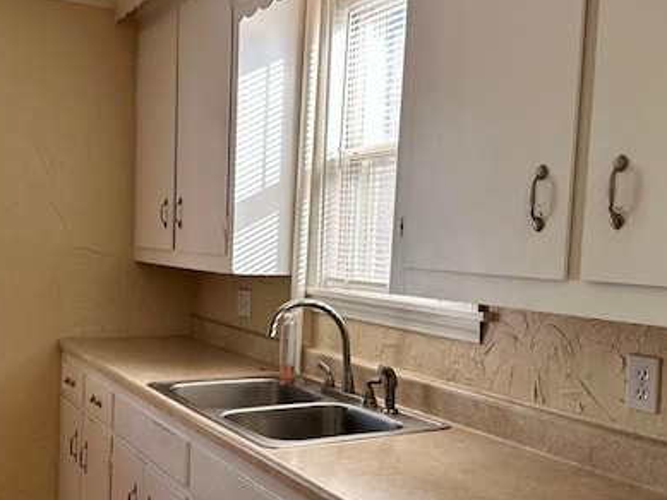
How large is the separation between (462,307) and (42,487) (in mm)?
2283

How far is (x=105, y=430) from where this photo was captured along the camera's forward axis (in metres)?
2.71

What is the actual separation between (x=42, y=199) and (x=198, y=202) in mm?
889

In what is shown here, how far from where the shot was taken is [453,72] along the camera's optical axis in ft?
5.29

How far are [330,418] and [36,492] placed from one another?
1835 mm

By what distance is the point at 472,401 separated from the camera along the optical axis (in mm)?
1966

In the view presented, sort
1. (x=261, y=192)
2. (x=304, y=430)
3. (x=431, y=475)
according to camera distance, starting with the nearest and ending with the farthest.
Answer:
(x=431, y=475) → (x=304, y=430) → (x=261, y=192)

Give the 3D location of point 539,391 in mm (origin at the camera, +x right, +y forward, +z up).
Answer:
(477, 1819, -331)

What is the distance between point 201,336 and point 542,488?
221 cm

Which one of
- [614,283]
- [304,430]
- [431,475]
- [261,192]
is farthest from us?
[261,192]

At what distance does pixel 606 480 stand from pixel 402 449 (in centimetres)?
43

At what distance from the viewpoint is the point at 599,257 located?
4.28ft

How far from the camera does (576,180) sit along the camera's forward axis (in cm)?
135

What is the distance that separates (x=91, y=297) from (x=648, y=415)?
2.53 meters

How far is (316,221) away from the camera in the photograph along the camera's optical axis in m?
2.72

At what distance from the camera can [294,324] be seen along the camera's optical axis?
256 cm

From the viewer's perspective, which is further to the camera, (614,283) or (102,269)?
(102,269)

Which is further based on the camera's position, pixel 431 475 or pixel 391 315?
pixel 391 315

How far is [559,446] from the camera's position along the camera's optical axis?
173 centimetres

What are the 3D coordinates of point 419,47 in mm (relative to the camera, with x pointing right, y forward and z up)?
(182, 1711, 435)

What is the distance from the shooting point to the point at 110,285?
346 cm

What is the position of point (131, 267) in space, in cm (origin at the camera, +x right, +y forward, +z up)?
(-94, 351, -8)

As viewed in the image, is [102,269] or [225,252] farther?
[102,269]
